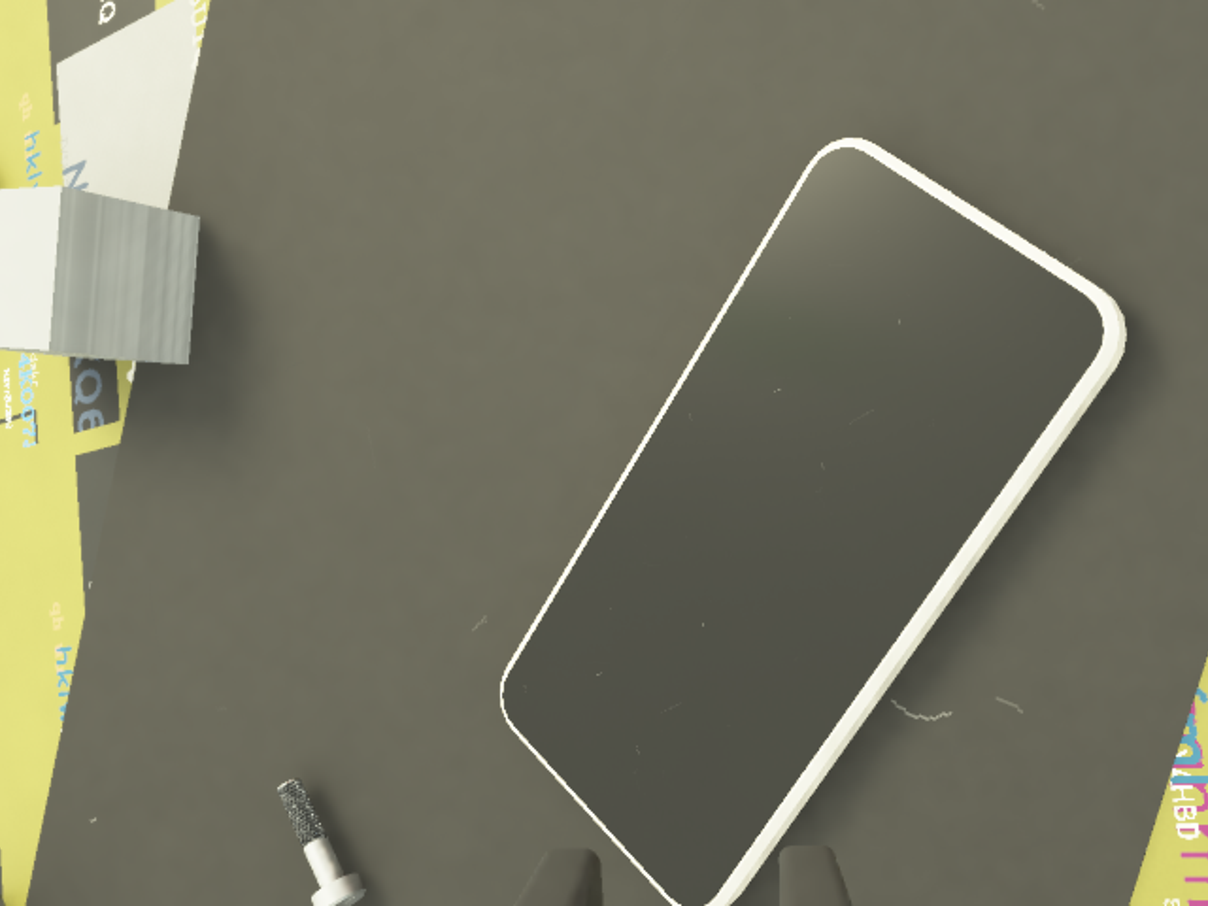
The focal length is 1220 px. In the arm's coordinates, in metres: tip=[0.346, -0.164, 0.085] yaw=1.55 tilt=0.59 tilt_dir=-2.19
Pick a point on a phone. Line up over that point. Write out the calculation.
Phone: pixel (803, 514)
Where the gripper would land: (977, 747)
Error right in the image ≈ -0.030 m
Error up in the image ≈ 0.041 m
Image right, in the arm's axes = (cos(yaw), sin(yaw)) = (cos(1.55), sin(1.55)) = (0.021, 1.000)
Image up, in the arm's axes = (-sin(yaw), cos(yaw)) = (-1.000, 0.021)
Move = error right × image right + error up × image up = -0.030 × (0.021, 1.000) + 0.041 × (-1.000, 0.021) = (-0.042, -0.029) m
Target = tip + move = (0.346, -0.164) + (-0.042, -0.029) = (0.304, -0.193) m
Distance to move = √((-0.042)² + (-0.029)²) = 0.051 m
Lined up before the move (within 0.02 m)? 0.051 ≥ 0.02, so no
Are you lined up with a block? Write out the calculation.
Block: pixel (74, 274)
Where the gripper would land: (977, 747)
Error right in the image ≈ -0.218 m
Error up in the image ≈ 0.102 m
Image right, in the arm's axes = (cos(yaw), sin(yaw)) = (cos(1.55), sin(1.55)) = (0.021, 1.000)
Image up, in the arm's axes = (-sin(yaw), cos(yaw)) = (-1.000, 0.021)
Move = error right × image right + error up × image up = -0.218 × (0.021, 1.000) + 0.102 × (-1.000, 0.021) = (-0.107, -0.216) m
Target = tip + move = (0.346, -0.164) + (-0.107, -0.216) = (0.239, -0.380) m
Distance to move = √((-0.107)² + (-0.216)²) = 0.241 m
Lined up (within 0.02 m)? 0.241 ≥ 0.02, so no
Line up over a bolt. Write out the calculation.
Bolt: pixel (319, 850)
Where the gripper would land: (977, 747)
Error right in the image ≈ -0.159 m
Error up in the image ≈ -0.036 m
Image right, in the arm's axes = (cos(yaw), sin(yaw)) = (cos(1.55), sin(1.55)) = (0.021, 1.000)
Image up, in the arm's axes = (-sin(yaw), cos(yaw)) = (-1.000, 0.021)
Move = error right × image right + error up × image up = -0.159 × (0.021, 1.000) + (-0.036) × (-1.000, 0.021) = (0.033, -0.160) m
Target = tip + move = (0.346, -0.164) + (0.033, -0.160) = (0.379, -0.324) m
Distance to move = √(0.033² + (-0.160)²) = 0.163 m
Lined up before the move (within 0.02 m)? 0.163 ≥ 0.02, so no
